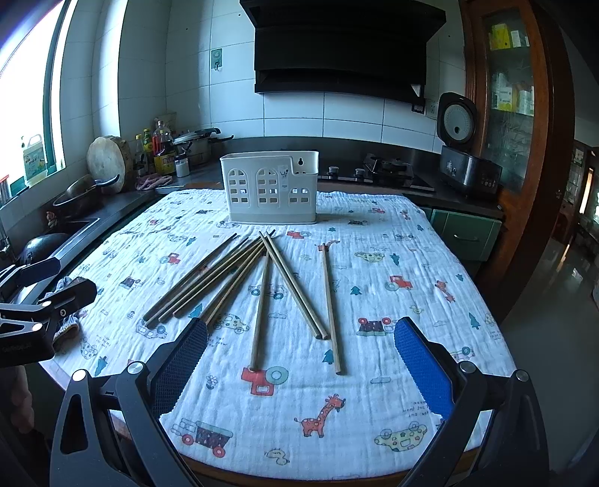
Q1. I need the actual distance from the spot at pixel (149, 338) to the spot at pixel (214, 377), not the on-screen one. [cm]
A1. Around 10.5 cm

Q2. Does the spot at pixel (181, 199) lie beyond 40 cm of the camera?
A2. Yes

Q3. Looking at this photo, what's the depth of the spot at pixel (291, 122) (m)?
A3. Around 1.113 m

